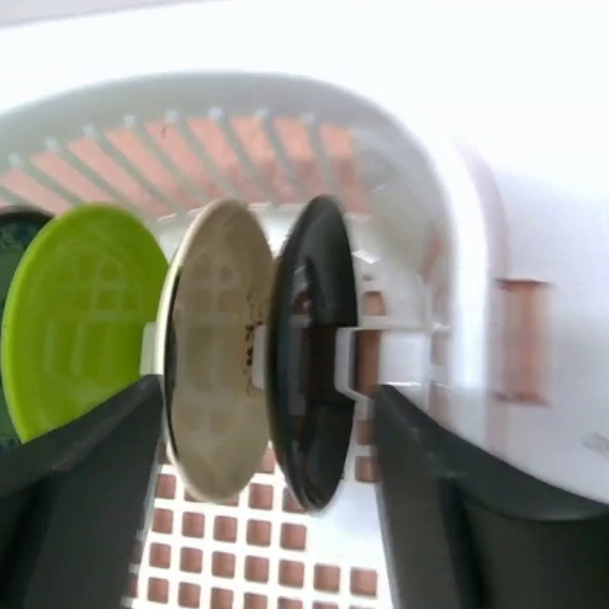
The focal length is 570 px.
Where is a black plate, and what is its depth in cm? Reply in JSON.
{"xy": [309, 415], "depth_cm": 26.7}
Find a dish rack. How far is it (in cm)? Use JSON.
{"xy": [248, 583], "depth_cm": 35.0}
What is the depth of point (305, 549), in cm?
34.5
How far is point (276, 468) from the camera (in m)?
0.357
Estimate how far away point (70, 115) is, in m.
0.268
